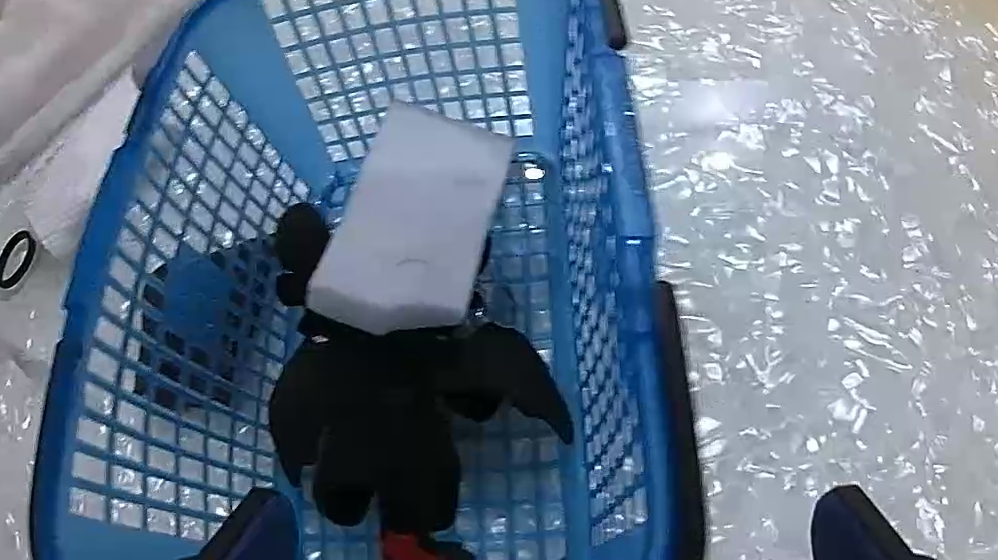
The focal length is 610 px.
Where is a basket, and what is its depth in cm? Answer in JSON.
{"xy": [634, 274], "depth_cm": 14.2}
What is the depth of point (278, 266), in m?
0.277
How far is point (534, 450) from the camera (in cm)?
25.5
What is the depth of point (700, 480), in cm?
12.3
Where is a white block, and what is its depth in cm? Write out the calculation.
Location: (413, 224)
Edges: (376, 334), (448, 118)
Apparent size = √((448 - 376)² + (334 - 118)²) = 228 px
Actual size ≈ 8.4 cm
Depth = focal length × actual size / apparent size = 610 × 8.4 / 228 = 22.5 cm
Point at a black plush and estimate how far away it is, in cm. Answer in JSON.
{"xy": [393, 424], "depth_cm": 21.5}
